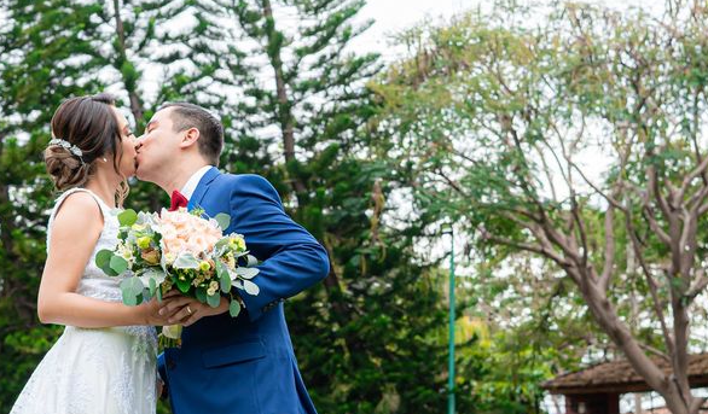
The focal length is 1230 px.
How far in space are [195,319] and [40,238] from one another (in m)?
19.4

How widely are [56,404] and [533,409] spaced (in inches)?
896

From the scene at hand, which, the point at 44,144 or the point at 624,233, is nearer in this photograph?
the point at 44,144

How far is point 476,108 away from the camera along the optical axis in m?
19.0

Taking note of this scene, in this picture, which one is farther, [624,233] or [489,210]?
[624,233]

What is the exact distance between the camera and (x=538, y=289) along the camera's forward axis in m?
25.3

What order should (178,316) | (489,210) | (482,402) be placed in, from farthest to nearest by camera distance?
(482,402), (489,210), (178,316)

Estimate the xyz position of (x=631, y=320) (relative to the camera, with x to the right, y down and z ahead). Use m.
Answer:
(6.00, 2.46, 26.77)

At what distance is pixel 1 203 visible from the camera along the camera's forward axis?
21001 mm

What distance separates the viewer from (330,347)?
21.9 metres

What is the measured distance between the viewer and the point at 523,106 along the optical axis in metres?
18.8

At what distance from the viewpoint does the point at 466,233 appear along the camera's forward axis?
20.9m

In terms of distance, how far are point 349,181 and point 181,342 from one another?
18153 mm

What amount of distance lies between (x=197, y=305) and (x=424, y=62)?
18038mm

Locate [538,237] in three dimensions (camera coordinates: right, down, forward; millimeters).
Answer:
(3035, 499, 20357)

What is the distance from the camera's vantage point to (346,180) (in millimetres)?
21558

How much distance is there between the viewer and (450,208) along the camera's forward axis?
18840mm

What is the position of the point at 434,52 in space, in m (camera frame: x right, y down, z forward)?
(1.34, -2.59, 20.68)

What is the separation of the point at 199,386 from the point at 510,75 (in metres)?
16.6

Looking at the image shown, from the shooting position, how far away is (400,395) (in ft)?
71.4

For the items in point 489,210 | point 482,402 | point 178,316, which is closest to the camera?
point 178,316

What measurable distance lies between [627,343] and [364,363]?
15.0 ft

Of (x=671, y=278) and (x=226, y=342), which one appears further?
(x=671, y=278)
